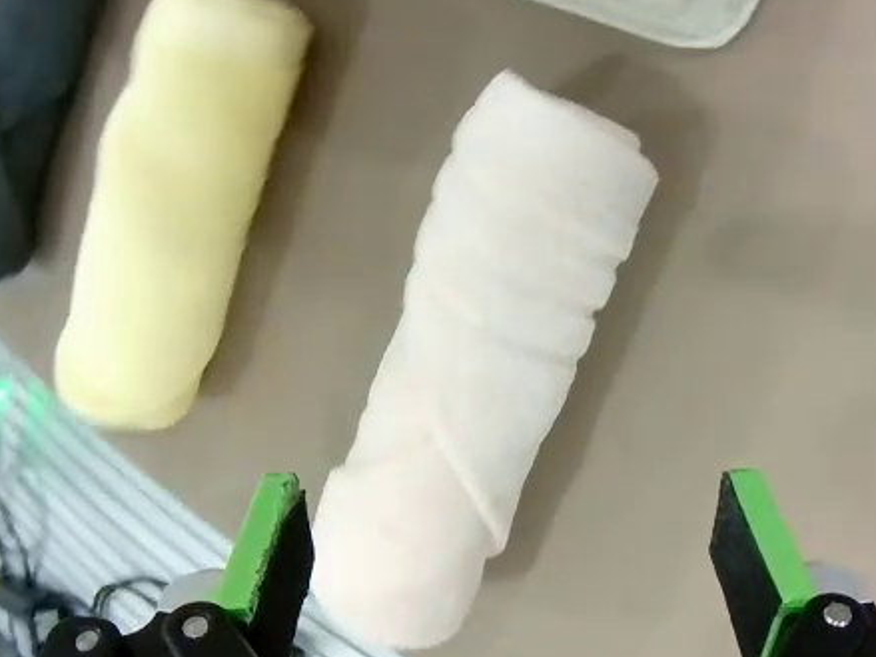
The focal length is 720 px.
Query: depth of the yellow towel at (186, 200)
1. 77.2 centimeters
2. 29.4 centimeters
3. 47.7 centimeters
Result: 2. 29.4 centimeters
Query: Is the pink towel at (493, 346)'s width under 3.3 centimeters?
1. Yes
2. No
Result: 2. No
Query: I want to know how far the pink towel at (493, 346) is from the camera.
1. 12.0 centimeters
2. 24.5 centimeters
Result: 2. 24.5 centimeters
Query: dist the yellow towel at (186, 200) to the pink towel at (493, 346)?
1. 16.0 centimeters
2. 7.3 centimeters
3. 3.3 centimeters
4. 34.9 centimeters
Result: 1. 16.0 centimeters
